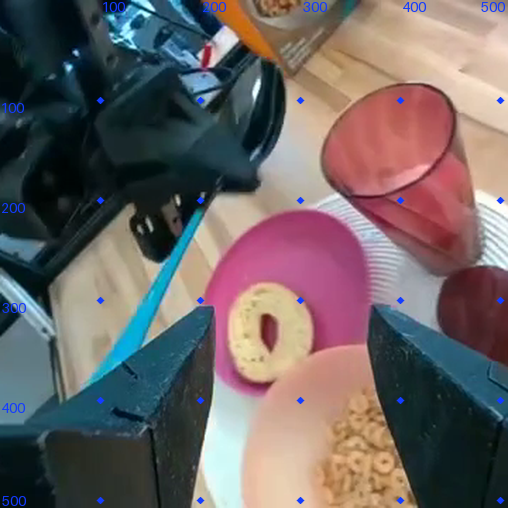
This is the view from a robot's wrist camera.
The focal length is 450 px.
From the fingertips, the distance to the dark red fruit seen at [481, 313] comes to 25.3 cm.
